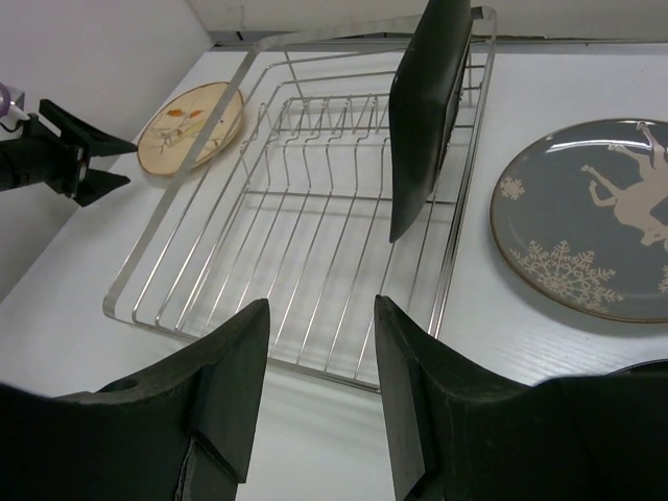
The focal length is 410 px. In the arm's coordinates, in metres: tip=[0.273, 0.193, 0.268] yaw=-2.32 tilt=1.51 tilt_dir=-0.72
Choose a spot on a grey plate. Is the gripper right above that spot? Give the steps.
Grey plate: at (580, 204)
Spot straight below the gripper: (431, 441)
Gap right in the picture: about 0.170 m
Gap up in the picture: about 0.191 m
Picture right, in the arm's axes = (cos(yaw), sin(yaw)) = (cos(-2.32), sin(-2.32)) = (-0.681, -0.732)
Picture up, in the arm's axes = (-sin(yaw), cos(yaw)) = (0.732, -0.681)
Move = gap right * picture right + gap up * picture up = 0.170 * (-0.681, -0.732) + 0.191 * (0.732, -0.681) = (0.024, -0.255) m
Target = tip + move = (0.273, 0.193) + (0.024, -0.255) = (0.297, -0.062) m
Distance to move = sqrt(0.024^2 + (-0.255)^2) = 0.256 m
Lined up (within 0.02 m)? 0.256 >= 0.02, so no
